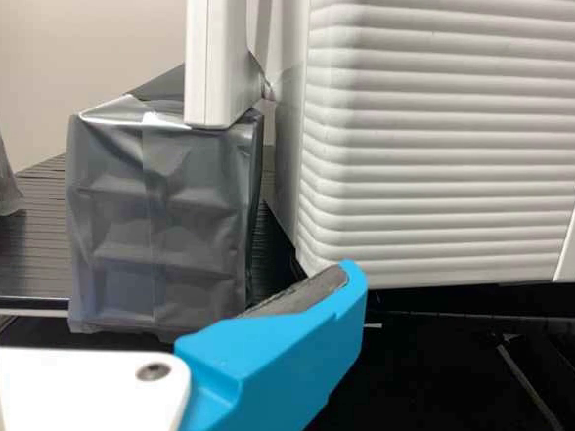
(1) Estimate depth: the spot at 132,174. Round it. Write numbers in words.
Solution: twenty centimetres
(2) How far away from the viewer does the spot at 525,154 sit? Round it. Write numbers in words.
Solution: nineteen centimetres
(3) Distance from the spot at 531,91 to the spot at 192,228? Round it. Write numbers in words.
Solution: sixteen centimetres
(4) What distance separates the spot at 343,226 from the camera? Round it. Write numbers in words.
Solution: nineteen centimetres
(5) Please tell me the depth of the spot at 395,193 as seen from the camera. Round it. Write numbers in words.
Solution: nineteen centimetres
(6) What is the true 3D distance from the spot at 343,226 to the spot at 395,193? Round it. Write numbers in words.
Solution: three centimetres
